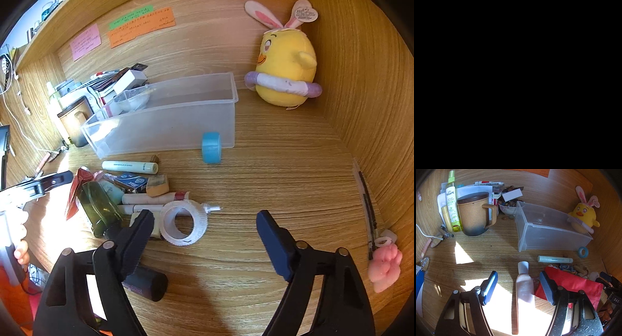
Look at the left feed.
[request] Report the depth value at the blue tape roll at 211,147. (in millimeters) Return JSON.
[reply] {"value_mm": 180}
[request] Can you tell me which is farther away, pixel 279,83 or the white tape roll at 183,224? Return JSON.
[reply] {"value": "pixel 279,83"}
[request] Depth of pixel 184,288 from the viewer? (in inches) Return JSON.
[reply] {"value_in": 4.2}
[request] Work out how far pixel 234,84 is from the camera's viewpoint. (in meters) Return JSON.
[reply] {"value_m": 0.208}
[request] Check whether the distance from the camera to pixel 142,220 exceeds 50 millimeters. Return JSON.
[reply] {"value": true}
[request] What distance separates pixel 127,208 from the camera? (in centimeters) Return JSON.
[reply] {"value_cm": 16.1}
